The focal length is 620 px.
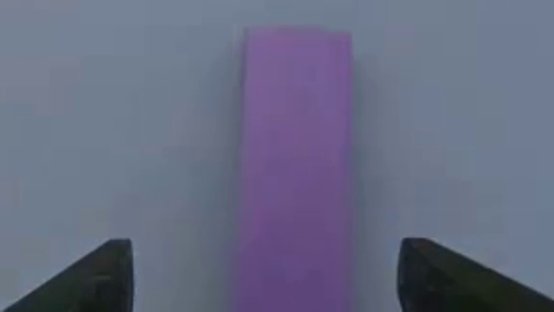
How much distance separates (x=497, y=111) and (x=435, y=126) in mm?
15

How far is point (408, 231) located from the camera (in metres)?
0.15

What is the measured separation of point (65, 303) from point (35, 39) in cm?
9.6

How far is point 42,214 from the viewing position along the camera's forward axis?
146mm

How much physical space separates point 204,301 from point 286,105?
0.05 m

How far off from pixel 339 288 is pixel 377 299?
17 mm

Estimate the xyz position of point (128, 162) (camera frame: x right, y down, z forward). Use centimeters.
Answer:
(-3.7, 0.2, 14.8)

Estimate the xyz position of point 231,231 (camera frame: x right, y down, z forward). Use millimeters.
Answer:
(-11, 18, 147)

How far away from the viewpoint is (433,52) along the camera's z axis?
152 mm

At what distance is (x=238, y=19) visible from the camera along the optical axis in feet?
0.50

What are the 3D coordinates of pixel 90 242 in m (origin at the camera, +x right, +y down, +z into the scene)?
(-0.045, 0.021, 0.145)

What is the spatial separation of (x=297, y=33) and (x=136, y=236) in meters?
0.06

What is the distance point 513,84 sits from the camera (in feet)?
0.50

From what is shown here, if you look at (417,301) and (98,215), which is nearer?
(417,301)

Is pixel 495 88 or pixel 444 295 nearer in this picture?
pixel 444 295

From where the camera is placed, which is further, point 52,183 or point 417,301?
point 52,183

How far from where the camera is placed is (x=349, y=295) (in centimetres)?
14.6

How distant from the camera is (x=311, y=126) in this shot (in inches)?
5.44

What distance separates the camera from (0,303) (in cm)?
14.3

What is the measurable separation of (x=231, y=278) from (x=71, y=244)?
40 mm

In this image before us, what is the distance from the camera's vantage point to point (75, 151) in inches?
5.81
